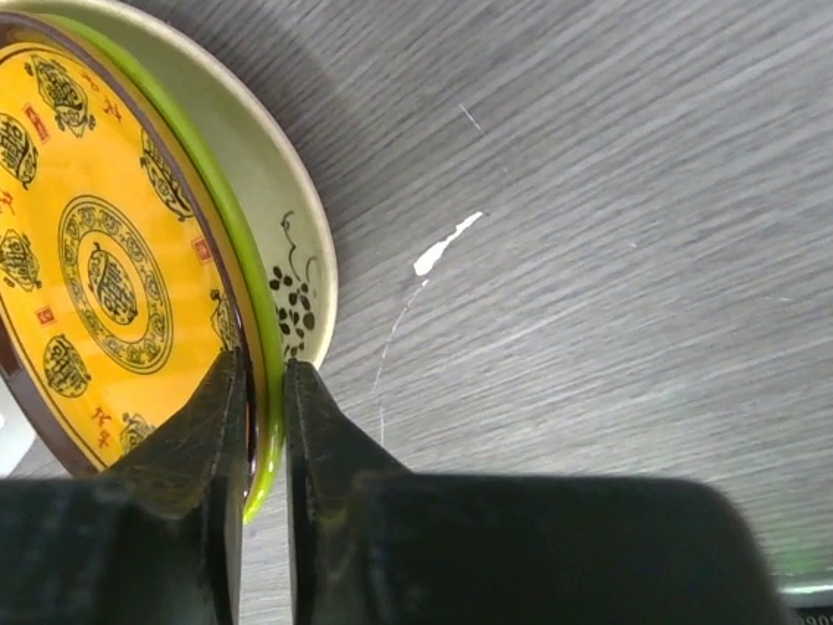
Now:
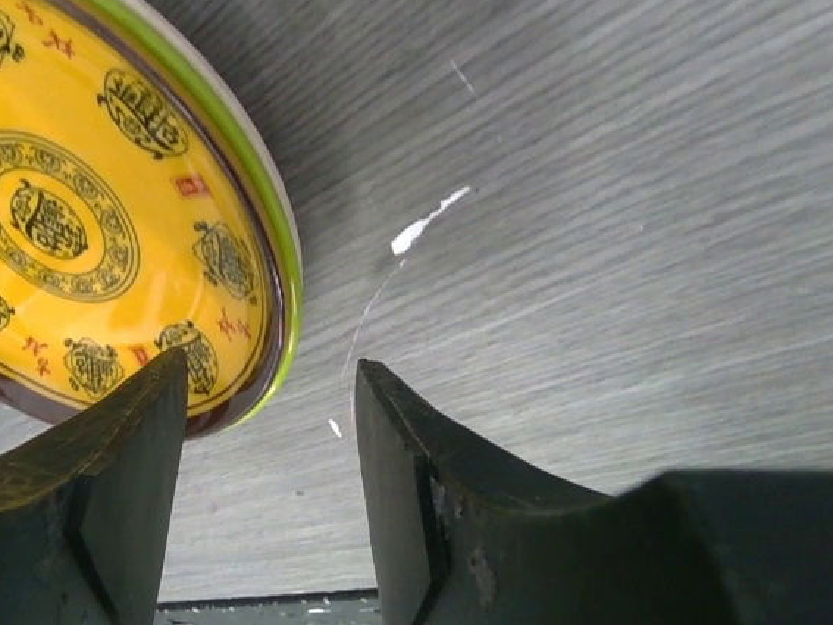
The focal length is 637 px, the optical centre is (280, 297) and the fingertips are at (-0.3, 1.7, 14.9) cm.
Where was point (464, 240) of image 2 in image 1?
[479, 260]
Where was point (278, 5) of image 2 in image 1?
[315, 61]
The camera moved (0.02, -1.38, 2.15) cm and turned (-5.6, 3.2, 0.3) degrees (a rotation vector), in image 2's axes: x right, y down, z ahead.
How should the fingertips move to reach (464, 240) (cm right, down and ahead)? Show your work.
Match in image 1: (479, 260)
Lens distortion: small
Corrected for the turn = (479, 260) rotated by (5.6, -3.2, -0.3) degrees = (442, 197)
Parallax in y = 197 - 240 = -43 px
Pixels from centre = 197 - 297 = -100 px
Depth = (focal length × move down - pixels from centre × move ahead) / parallax = (637 × (-1.38) - (-100) × 2.15) / (-43) = (-879.06 - (-215)) / (-43) = -664.06 / (-43) = 15.4 cm
Right of the camera = (x - centre x) × depth / focal length = (464 - 280) × 15.4 / 637 = 4.4 cm
Down from the camera = (y - centre y) × depth / focal length = (240 - 297) × 15.4 / 637 = -1.4 cm
From the fingertips = (right, down, depth) - fingertips = (4.4, -1.4, 15.4) - (-0.3, 1.7, 14.9) = (4.7, -3.1, 0.5) cm
If I closed now, would that point be between the fingertips? no
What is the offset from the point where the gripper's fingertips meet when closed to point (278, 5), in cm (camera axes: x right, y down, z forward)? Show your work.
Match in image 1: (315, 61)
Lens distortion: small
Corrected for the turn = (315, 61) rotated by (5.6, -3.2, -0.3) degrees = (279, -12)
Parallax in y = -12 - 5 = -17 px
Pixels from centre = -12 - 297 = -309 px
Depth = (focal length × move down - pixels from centre × move ahead) / parallax = (637 × (-1.38) - (-309) × 2.15) / (-17) = (-879.06 - (-664.35)) / (-17) = -214.71 / (-17) = 12.6 cm
Right of the camera = (x - centre x) × depth / focal length = (278 - 280) × 12.6 / 637 = 0.0 cm
Down from the camera = (y - centre y) × depth / focal length = (5 - 297) × 12.6 / 637 = -5.8 cm
From the fingertips = (right, down, depth) - fingertips = (0.0, -5.8, 12.6) - (-0.3, 1.7, 14.9) = (0.3, -7.5, -2.3) cm
If I closed now, would that point be between the fingertips? no
